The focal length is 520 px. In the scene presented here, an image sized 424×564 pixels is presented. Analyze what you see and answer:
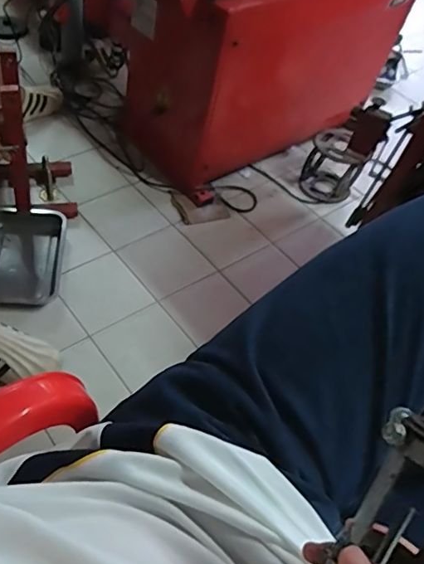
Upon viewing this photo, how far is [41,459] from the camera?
422 millimetres

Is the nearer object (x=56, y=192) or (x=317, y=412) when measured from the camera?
(x=317, y=412)

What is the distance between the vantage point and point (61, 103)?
1609 millimetres

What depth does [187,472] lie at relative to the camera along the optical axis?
41.7 cm

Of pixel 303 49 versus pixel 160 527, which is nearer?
pixel 160 527

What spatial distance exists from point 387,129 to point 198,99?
49.4cm

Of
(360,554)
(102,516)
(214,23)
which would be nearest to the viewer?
(360,554)

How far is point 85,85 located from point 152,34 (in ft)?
1.639

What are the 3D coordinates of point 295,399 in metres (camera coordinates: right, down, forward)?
(0.072, 0.108, 0.485)

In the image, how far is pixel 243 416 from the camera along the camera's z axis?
0.463 meters

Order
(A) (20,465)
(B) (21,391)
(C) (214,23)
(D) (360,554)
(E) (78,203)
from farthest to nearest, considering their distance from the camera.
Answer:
(E) (78,203) > (C) (214,23) > (B) (21,391) > (A) (20,465) > (D) (360,554)

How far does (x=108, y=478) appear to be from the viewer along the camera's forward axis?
402mm

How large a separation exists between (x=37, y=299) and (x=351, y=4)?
1083mm

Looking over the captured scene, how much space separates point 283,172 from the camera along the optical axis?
164.4 centimetres

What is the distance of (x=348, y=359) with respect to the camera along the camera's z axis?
1.564 feet

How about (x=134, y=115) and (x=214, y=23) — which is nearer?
(x=214, y=23)

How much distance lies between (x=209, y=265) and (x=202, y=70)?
0.479 meters

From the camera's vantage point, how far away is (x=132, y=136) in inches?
59.60

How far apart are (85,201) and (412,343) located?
1.098m

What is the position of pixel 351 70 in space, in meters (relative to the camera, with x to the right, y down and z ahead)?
(0.381, -0.602, 1.607)

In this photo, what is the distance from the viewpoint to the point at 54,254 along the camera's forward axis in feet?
4.146

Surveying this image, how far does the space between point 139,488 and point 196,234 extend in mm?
1068

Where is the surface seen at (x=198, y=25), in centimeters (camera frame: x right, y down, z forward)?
(-4.1, -58.3, 122.6)
